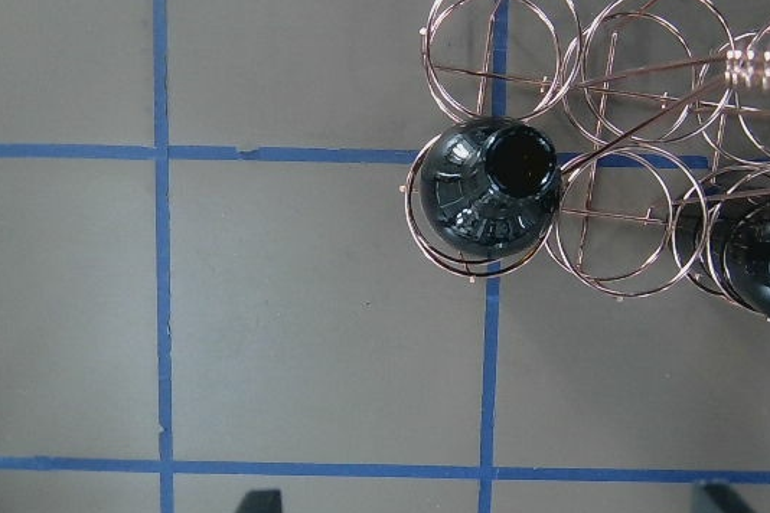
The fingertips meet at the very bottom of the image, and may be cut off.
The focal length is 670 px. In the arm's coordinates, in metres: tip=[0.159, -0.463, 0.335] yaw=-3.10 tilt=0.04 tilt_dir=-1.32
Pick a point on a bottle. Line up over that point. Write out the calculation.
Bottle: at (489, 173)
Where the gripper would land: (454, 307)
Error right in the image ≈ 0.008 m
Error up in the image ≈ 0.083 m
Image right, in the arm's axes = (cos(yaw), sin(yaw)) = (cos(-3.10), sin(-3.10)) = (-0.999, -0.042)
Image up, in the arm's axes = (-sin(yaw), cos(yaw)) = (0.042, -0.999)
Move = error right · image right + error up · image up = 0.008 · (-0.999, -0.042) + 0.083 · (0.042, -0.999) = (-0.005, -0.083) m
Target = tip + move = (0.159, -0.463) + (-0.005, -0.083) = (0.154, -0.546) m
Length of the move = √((-0.005)² + (-0.083)²) = 0.083 m
Lined up to begin with (within 0.02 m)? 0.083 ≥ 0.02, so no
